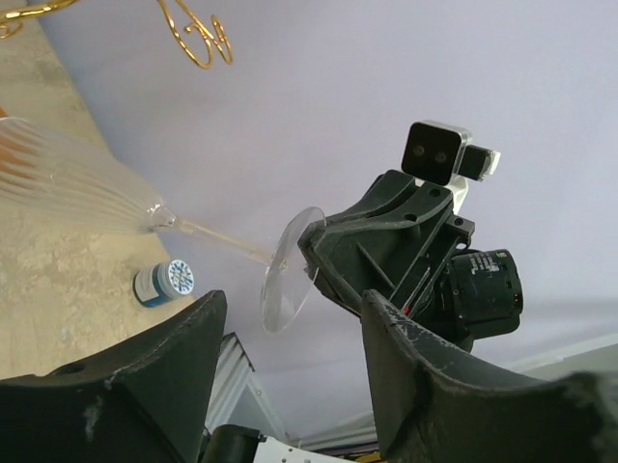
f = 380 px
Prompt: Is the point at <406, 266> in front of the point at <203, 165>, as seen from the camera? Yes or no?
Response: Yes

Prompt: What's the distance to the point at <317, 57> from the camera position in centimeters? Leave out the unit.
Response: 58.4

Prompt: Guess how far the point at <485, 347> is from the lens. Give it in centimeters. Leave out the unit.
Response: 76.5

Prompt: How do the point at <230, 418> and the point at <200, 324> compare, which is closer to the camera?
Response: point at <200, 324>

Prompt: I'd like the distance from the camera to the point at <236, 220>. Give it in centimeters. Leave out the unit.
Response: 69.3

